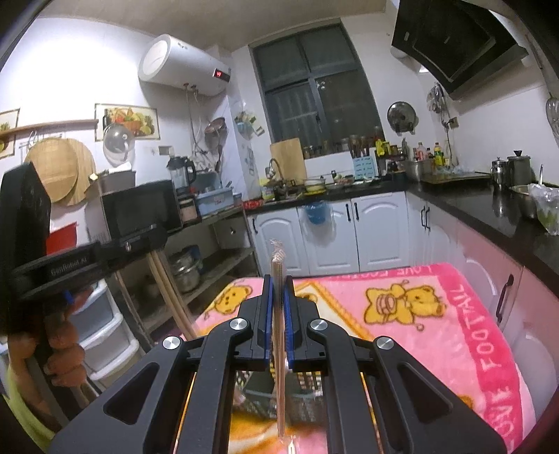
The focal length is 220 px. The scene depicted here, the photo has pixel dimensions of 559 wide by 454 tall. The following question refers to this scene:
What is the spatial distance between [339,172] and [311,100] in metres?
0.872

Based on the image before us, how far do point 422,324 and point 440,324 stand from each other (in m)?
0.045

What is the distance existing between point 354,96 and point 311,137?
2.122ft

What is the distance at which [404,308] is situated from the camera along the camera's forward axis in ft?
1.389

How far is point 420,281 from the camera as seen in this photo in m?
0.503

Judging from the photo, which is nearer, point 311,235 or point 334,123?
point 311,235

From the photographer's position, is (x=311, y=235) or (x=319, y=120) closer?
(x=311, y=235)

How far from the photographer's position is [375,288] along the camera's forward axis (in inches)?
21.70

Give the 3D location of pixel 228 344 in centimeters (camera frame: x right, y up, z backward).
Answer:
(-1.7, -4.1, -6.7)

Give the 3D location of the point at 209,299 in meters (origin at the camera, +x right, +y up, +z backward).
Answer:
(-0.461, -0.479, -1.361)

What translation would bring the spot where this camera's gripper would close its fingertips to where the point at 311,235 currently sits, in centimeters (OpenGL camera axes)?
(26.2, -0.8, -149.4)

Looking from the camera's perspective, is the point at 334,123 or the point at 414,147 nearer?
the point at 414,147

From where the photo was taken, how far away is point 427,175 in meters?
1.158

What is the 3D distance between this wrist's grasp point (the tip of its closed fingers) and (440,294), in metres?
0.523

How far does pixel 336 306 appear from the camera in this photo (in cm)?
52.6

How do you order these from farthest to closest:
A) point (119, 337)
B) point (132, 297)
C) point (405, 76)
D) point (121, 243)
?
point (405, 76) > point (132, 297) > point (119, 337) > point (121, 243)

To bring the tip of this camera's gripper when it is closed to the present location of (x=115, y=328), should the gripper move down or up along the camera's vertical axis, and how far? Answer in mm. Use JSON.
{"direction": "down", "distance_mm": 412}

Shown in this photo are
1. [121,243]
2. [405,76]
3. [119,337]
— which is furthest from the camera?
[405,76]

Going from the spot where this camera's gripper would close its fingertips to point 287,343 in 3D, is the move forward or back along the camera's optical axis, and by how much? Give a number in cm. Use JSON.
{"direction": "back", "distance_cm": 5.5}

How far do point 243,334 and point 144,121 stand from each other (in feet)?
5.742

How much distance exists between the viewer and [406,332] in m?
0.350

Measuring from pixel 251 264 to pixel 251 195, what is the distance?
0.678m

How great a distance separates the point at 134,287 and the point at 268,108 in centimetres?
211.4

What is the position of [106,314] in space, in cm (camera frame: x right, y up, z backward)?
(-75.9, -37.9, -66.6)

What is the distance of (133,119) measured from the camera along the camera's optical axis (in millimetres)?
1145

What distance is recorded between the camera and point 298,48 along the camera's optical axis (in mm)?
1797

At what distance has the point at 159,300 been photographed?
1060mm
